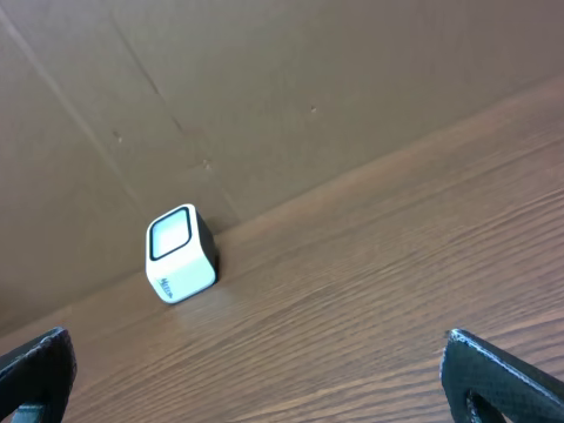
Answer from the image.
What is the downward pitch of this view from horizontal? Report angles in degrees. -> Approx. 24 deg
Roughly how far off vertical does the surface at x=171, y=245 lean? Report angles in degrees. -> Approx. 76 deg
